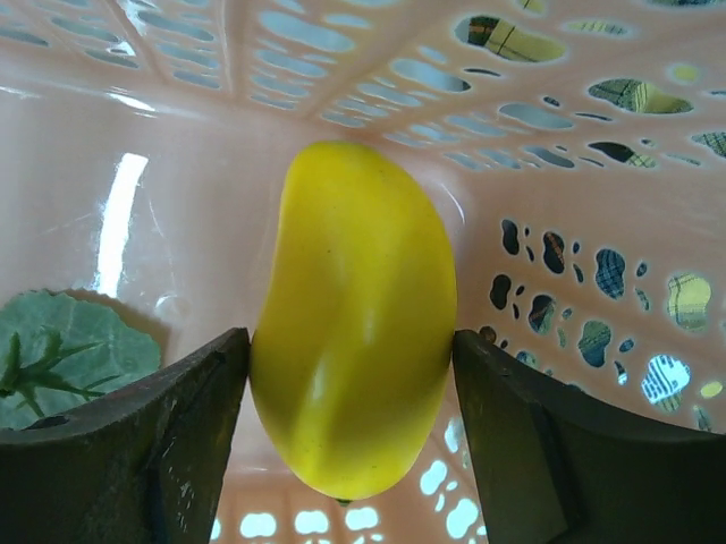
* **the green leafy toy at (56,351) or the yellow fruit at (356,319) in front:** The yellow fruit.
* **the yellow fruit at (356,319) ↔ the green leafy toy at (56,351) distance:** 4.7 inches.
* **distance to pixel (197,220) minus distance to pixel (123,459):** 3.8 inches.
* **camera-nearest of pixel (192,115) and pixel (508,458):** Pixel (508,458).
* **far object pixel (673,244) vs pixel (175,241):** Pixel (175,241).
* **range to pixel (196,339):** 7.0 inches.
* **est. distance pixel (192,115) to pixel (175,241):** 1.8 inches.
